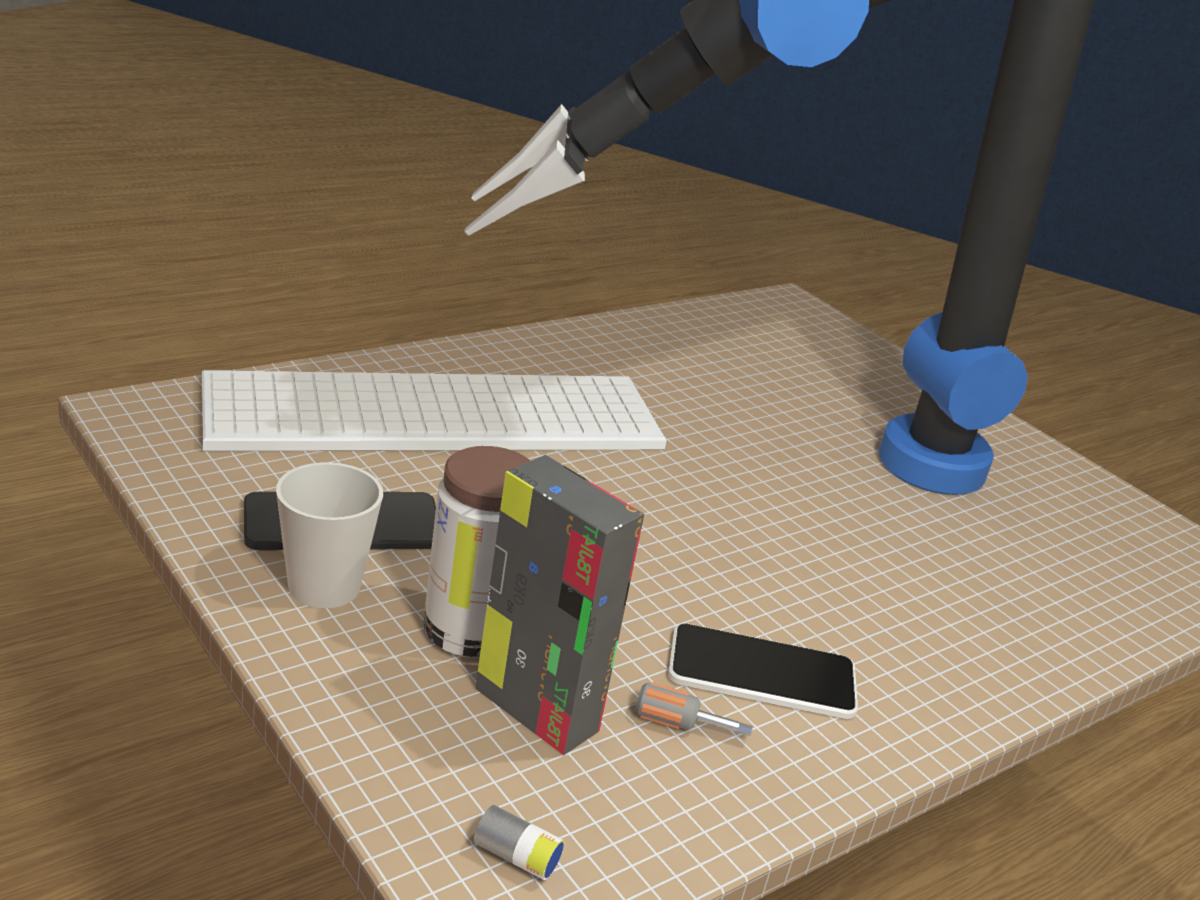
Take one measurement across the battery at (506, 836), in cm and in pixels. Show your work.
Real span ~ 5.3 cm
Edge pixels: (480, 822), (557, 862)
Apparent span = sqrt((557 - 480)**2 + (862 - 822)**2) = 87 px
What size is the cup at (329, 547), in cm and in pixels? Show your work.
Real span ~ 11.0 cm
Edge pixels: (329, 463), (329, 607)
Apparent span = 607 - 463 = 144 px
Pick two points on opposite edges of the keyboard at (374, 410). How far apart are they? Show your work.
Real span ~ 42.9 cm
Edge pixels: (202, 410), (648, 410)
Apparent span = 648 - 202 = 446 px
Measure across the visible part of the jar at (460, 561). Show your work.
Real span ~ 15.4 cm
Edge pixels: (439, 646), (490, 446)
Apparent span = sqrt((490 - 439)**2 + (646 - 446)**2) = 206 px
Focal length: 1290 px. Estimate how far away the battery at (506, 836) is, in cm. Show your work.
Distance from the camera = focal length * real span / apparent span = 1290 * 5.3 / 87 = 78.6 cm
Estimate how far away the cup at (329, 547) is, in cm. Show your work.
Distance from the camera = focal length * real span / apparent span = 1290 * 11.0 / 144 = 98.5 cm
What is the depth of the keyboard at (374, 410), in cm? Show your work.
Distance from the camera = focal length * real span / apparent span = 1290 * 42.9 / 446 = 124.1 cm
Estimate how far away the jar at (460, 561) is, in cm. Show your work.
Distance from the camera = focal length * real span / apparent span = 1290 * 15.4 / 206 = 96.4 cm
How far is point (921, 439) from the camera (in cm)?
129.1
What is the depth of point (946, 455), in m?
1.281
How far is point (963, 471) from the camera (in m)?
1.269
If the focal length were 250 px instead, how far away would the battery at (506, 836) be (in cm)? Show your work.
Distance from the camera = focal length * real span / apparent span = 250 * 5.3 / 87 = 15.2 cm
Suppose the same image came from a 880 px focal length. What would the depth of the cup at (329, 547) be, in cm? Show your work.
Distance from the camera = focal length * real span / apparent span = 880 * 11.0 / 144 = 67.2 cm
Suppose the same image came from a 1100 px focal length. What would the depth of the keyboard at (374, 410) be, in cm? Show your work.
Distance from the camera = focal length * real span / apparent span = 1100 * 42.9 / 446 = 105.8 cm
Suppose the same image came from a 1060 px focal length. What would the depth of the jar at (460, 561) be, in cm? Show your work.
Distance from the camera = focal length * real span / apparent span = 1060 * 15.4 / 206 = 79.2 cm
